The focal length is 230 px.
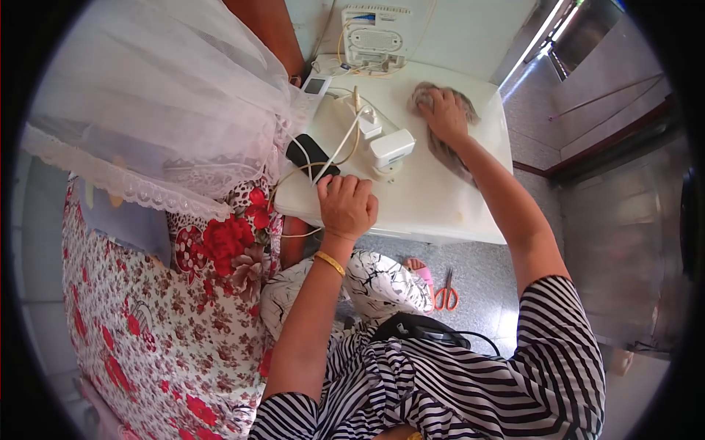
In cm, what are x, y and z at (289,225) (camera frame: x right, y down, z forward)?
(-17.4, 0.3, 58.5)

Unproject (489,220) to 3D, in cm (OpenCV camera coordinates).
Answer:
(24.7, -0.6, 36.0)

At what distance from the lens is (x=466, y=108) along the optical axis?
394 millimetres

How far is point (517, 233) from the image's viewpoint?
9.78 inches

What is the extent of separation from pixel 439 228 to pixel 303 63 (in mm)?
485

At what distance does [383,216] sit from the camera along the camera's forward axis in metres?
0.373

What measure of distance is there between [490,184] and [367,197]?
7.54 inches

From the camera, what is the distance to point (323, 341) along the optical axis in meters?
0.276

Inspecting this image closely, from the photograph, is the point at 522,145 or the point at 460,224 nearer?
the point at 460,224

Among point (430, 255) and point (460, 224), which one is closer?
point (460, 224)

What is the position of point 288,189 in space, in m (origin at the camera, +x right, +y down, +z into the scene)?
(-0.117, -0.061, 0.382)

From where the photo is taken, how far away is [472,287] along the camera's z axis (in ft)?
2.688

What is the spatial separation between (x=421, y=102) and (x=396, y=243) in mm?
570

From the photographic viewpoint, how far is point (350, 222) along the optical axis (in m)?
0.344

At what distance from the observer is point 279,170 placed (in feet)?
1.223

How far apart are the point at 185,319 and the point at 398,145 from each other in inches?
22.04

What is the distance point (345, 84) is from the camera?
40.0 cm

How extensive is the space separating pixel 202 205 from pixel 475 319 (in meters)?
1.002

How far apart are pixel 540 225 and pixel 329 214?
310mm

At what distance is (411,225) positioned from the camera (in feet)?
1.202
